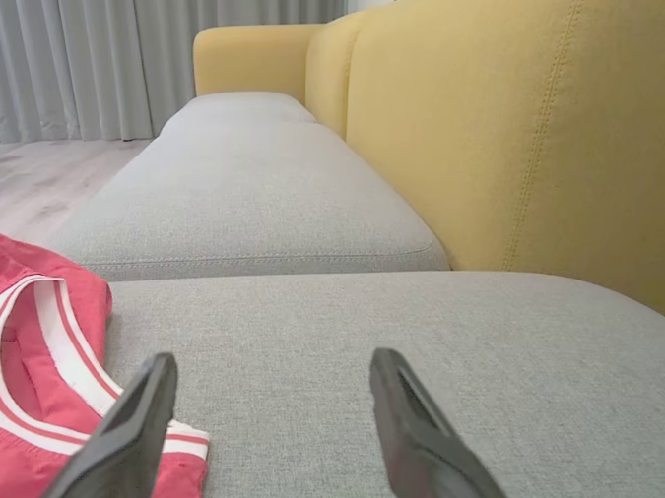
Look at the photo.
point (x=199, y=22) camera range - 3.34 m.
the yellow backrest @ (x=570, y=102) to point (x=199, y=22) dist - 3.28 m.
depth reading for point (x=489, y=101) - 0.65 m.
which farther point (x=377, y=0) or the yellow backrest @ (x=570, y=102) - Point (x=377, y=0).
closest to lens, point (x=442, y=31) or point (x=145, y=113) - Point (x=442, y=31).
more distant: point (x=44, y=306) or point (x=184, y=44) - Point (x=184, y=44).
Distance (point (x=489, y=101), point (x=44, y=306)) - 0.56 m.
